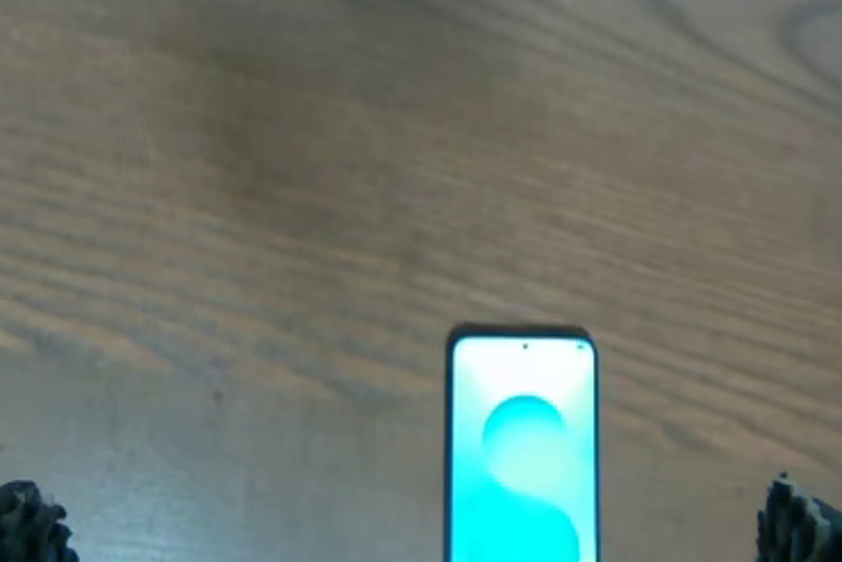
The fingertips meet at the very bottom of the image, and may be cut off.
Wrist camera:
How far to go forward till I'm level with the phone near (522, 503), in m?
roughly 0.19 metres
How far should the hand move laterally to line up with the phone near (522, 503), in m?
0.05 metres to the right
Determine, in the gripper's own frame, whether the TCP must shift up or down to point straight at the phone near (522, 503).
down
